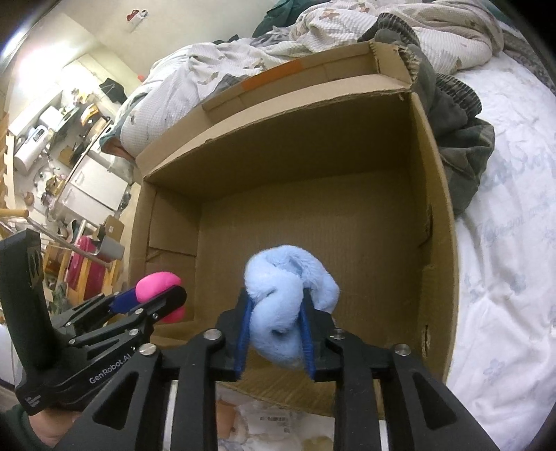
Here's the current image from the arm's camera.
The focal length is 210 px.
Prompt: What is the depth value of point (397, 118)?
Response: 11.1 centimeters

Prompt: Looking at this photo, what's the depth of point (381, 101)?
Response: 10.0 centimeters

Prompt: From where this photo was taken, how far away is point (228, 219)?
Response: 27.4 centimeters

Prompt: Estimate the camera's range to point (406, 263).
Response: 16.3 centimeters

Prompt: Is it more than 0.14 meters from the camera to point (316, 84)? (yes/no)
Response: Yes

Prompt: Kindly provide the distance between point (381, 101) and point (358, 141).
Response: 4.7 centimeters

